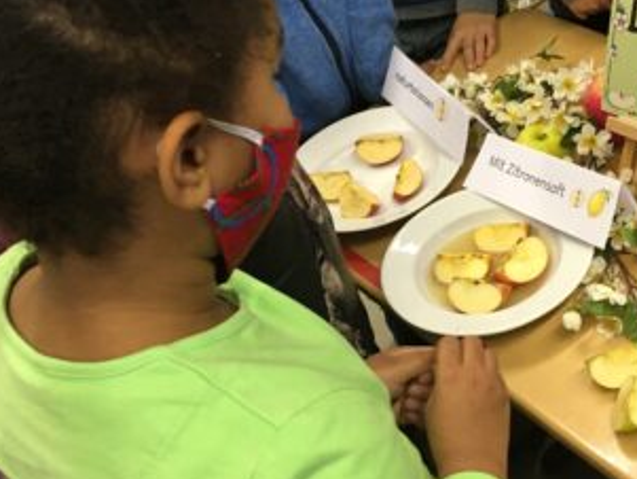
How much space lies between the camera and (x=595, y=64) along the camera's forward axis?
1.52 metres

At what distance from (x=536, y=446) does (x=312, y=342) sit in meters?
1.05

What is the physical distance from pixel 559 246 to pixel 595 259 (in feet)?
0.20

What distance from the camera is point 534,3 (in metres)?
1.96

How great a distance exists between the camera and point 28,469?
2.78 feet

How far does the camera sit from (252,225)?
32.1 inches

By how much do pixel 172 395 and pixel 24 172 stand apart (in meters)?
0.20

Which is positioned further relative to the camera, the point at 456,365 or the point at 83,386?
the point at 456,365

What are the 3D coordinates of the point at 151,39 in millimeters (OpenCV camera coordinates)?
(-115, -139, 636)

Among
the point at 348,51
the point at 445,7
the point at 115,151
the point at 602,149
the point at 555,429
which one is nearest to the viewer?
the point at 115,151

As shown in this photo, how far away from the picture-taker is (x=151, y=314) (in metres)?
0.75

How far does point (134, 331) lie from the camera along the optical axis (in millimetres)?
747

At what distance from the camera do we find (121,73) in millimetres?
631

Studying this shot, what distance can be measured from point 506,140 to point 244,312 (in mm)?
658

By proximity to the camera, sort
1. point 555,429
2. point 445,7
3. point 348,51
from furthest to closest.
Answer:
point 445,7, point 348,51, point 555,429

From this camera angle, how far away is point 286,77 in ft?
5.24

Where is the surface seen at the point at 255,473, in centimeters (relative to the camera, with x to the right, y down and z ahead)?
(-4, 17, 67)

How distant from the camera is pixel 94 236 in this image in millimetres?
711

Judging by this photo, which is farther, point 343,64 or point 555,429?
point 343,64

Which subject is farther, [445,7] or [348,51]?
[445,7]

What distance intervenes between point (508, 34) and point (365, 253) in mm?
659

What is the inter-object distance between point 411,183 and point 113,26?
0.82 m

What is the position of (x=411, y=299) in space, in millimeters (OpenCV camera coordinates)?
(128, 82, 1234)
